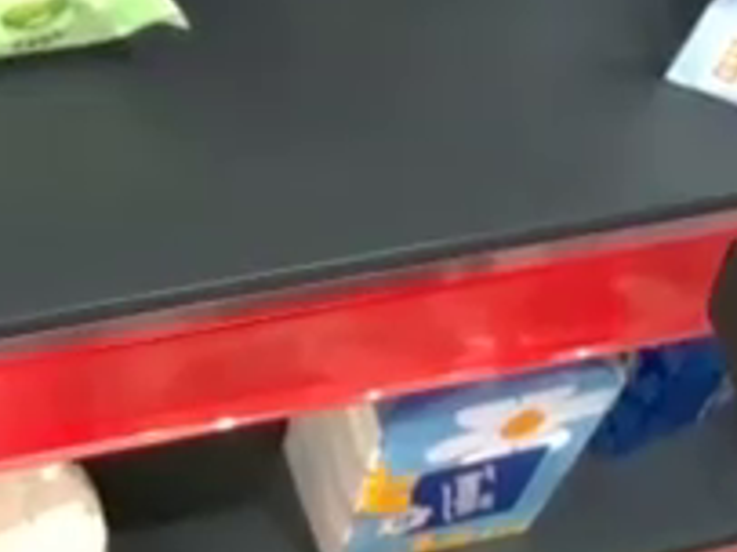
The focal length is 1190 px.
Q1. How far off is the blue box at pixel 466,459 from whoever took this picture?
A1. Roughly 25.8 inches.

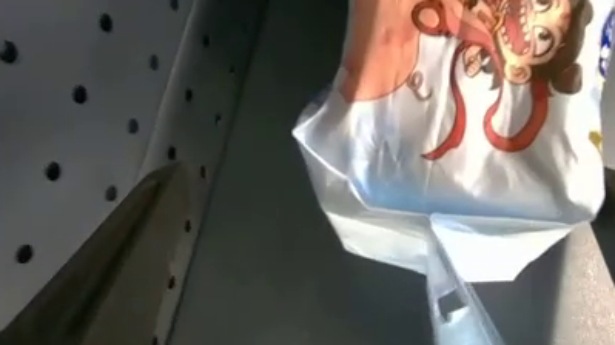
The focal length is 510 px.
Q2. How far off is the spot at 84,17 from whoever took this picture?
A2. Roughly 6.7 inches.

